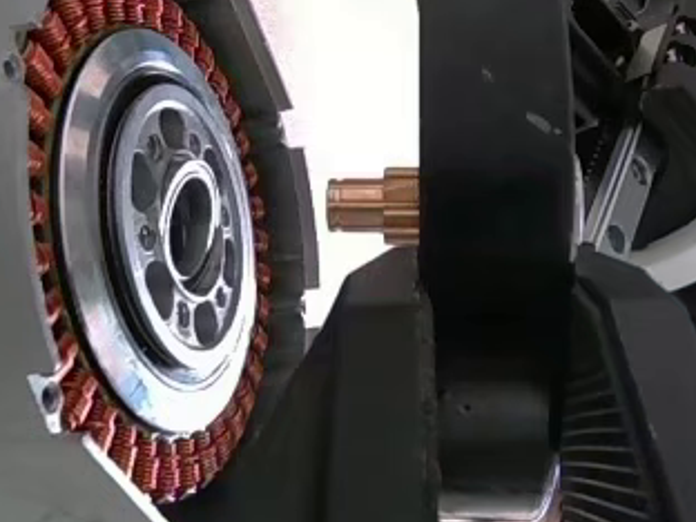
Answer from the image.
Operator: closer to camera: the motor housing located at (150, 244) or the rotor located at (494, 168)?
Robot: Going with the rotor.
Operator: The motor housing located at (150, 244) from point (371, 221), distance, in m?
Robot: ~0.034 meters
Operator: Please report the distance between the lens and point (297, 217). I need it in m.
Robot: Point (297, 217) sits about 0.173 meters away.
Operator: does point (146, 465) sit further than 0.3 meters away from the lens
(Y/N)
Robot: N
